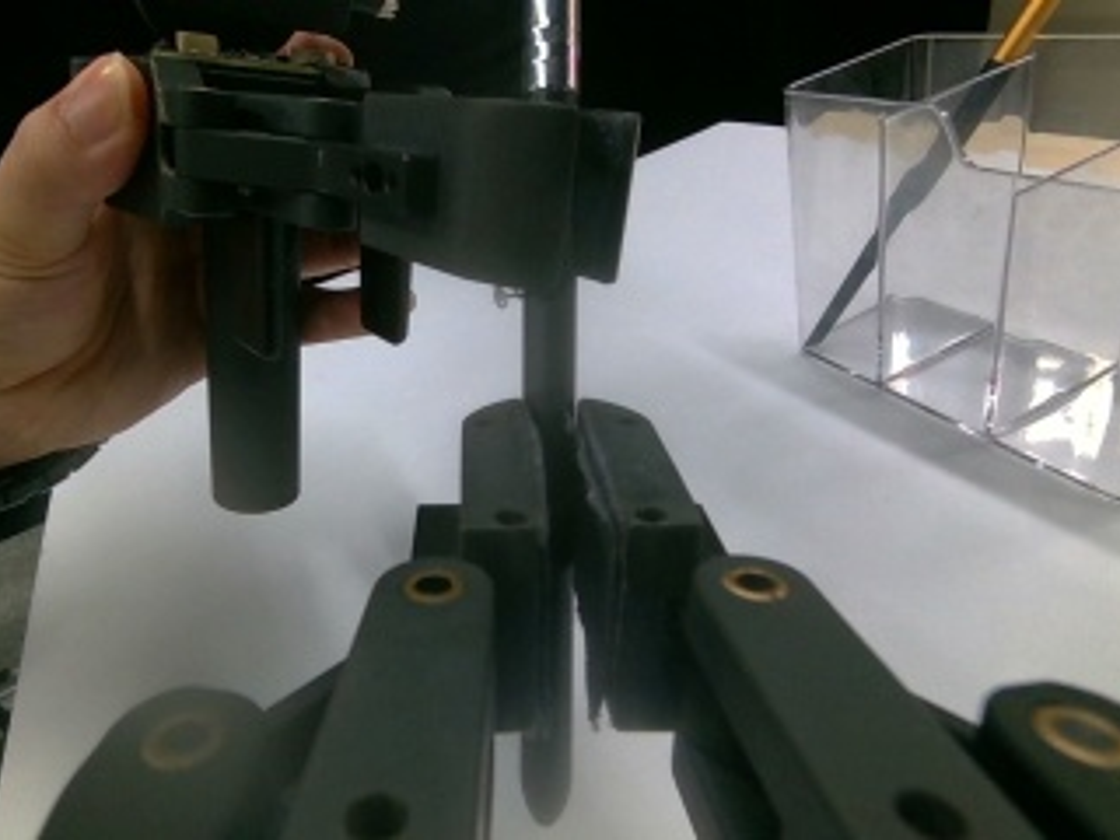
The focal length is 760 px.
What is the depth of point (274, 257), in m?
0.151
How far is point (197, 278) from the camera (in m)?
0.209
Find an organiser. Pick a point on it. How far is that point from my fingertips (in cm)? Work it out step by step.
Where the fingertips would meet: at (545, 463), depth ≈ 11.2 cm
Organiser: at (1009, 190), depth ≈ 18.8 cm
Forward = object depth - fingertip depth = 18.8 - 11.2 = 7.6 cm
Right of the fingertips ≈ 12.2 cm
Down from the fingertips ≈ -6.4 cm
Total distance = sqrt(forward^2 + right^2 + down^2) = sqrt(7.6^2 + 12.2^2 + (-6.4)^2) = 15.7 cm
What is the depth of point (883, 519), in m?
0.218
